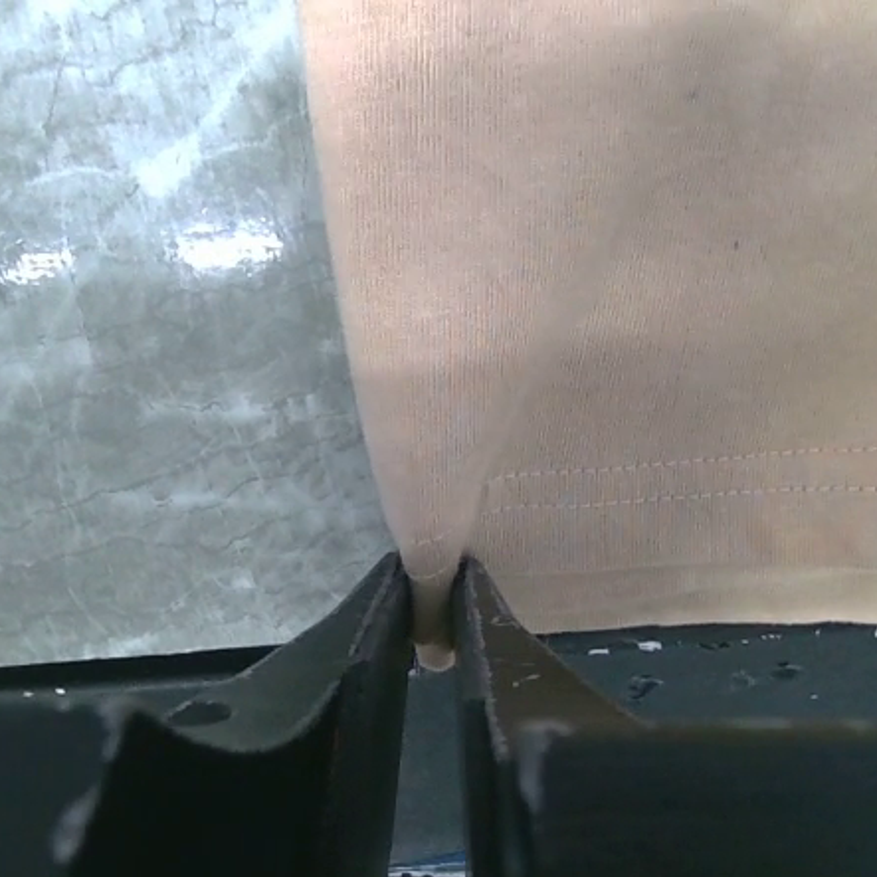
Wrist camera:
L/R of the tan cloth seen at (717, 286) w.r.t. gripper: Right
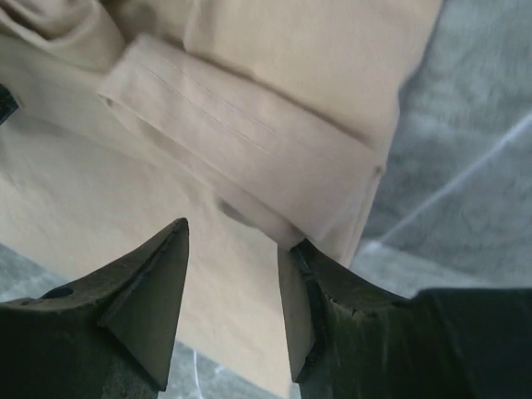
L/R of the tan cloth seen at (289, 146) w.r.t. gripper: Right
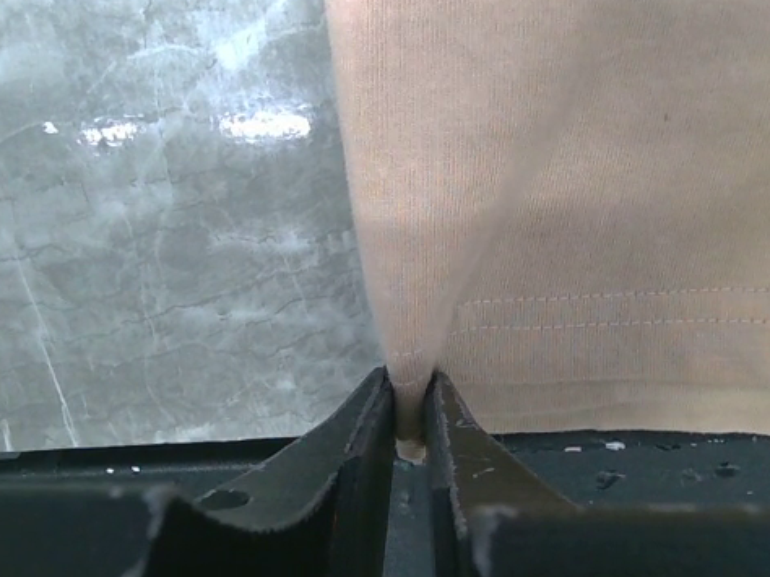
L/R of the tan cloth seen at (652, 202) w.r.t. gripper: Right
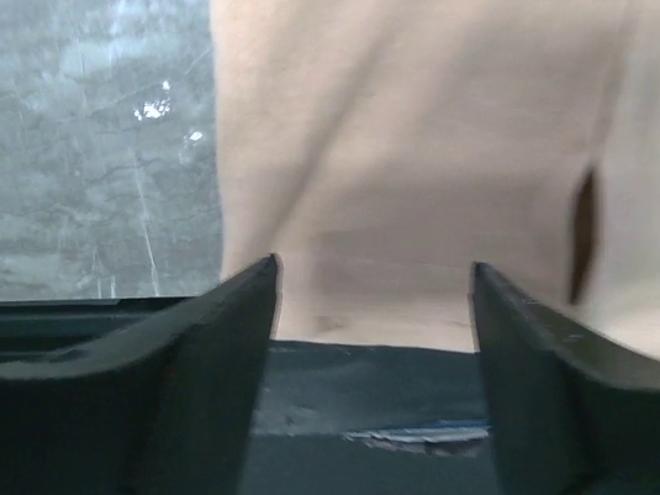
L/R of the cloth seen at (544, 98) w.r.t. gripper: Right
